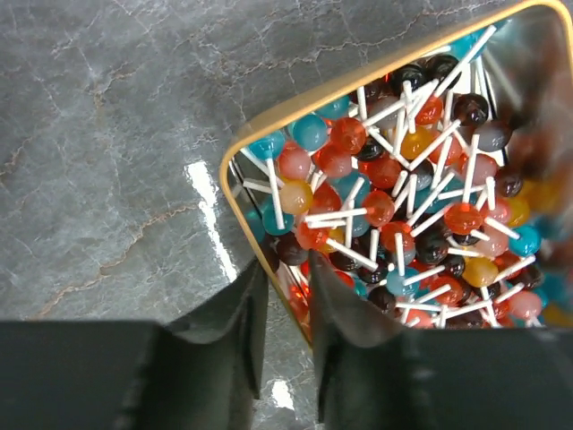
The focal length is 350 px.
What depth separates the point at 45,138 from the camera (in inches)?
5.70

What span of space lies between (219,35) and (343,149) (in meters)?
0.067

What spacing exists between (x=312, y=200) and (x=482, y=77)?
8.5cm

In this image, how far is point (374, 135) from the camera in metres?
0.137

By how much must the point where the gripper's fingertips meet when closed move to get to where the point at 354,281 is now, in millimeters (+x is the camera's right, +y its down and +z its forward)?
(30, 11, 8)

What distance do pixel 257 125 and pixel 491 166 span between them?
3.88 inches

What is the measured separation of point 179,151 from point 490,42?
0.133 metres

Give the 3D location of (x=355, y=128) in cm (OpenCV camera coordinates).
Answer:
(2.4, -3.3, 13.3)

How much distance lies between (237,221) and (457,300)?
0.107 metres

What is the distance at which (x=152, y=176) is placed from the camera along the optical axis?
0.507 ft

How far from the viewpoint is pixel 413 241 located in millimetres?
149

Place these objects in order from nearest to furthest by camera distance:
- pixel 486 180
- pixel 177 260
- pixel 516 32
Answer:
1. pixel 516 32
2. pixel 486 180
3. pixel 177 260

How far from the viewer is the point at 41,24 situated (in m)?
0.131

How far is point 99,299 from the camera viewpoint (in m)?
0.172

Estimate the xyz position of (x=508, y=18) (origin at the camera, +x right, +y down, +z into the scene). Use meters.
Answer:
(0.074, -0.068, 0.119)

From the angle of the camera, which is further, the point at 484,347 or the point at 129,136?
the point at 129,136

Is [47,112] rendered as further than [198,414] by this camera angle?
Yes

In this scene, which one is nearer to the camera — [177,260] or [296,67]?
[296,67]

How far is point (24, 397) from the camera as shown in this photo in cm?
3.0

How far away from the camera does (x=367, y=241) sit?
0.151m

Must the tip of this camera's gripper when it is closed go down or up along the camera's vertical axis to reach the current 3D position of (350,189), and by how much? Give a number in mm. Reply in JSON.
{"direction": "up", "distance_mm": 30}

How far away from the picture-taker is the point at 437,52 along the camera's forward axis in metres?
0.130

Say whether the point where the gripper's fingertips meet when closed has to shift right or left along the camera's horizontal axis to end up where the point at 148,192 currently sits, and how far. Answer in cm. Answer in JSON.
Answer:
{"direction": "left", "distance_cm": 6.3}

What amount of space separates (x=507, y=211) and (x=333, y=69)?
3.80 inches

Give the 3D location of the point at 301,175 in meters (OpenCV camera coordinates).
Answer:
(0.004, -0.016, 0.140)

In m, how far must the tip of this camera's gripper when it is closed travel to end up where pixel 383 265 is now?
0.043

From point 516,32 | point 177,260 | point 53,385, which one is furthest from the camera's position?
point 177,260
